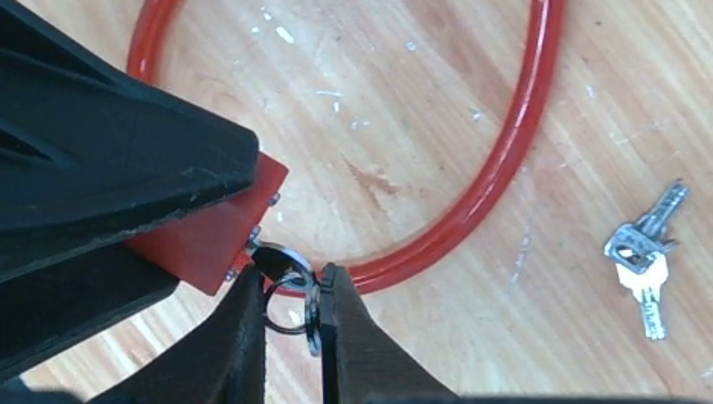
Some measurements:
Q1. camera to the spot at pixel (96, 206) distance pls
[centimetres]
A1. Roughly 9.4 centimetres.

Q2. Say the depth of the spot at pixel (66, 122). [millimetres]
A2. It's 103 millimetres away.

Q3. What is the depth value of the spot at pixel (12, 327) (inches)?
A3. Roughly 4.6 inches from the viewpoint.

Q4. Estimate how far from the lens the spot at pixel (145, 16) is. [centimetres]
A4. The depth is 27.9 centimetres.

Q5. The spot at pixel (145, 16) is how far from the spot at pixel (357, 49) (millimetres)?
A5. I get 93 millimetres.

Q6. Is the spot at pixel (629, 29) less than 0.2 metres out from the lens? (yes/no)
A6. No

